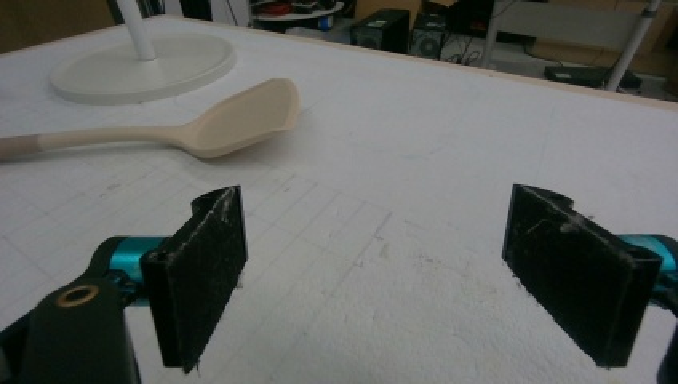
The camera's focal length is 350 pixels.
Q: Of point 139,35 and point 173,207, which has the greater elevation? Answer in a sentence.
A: Point 139,35 is higher.
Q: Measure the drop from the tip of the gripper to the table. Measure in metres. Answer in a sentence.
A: I'd estimate 0.077m.
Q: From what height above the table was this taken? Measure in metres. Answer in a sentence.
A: The camera is at 0.154m.
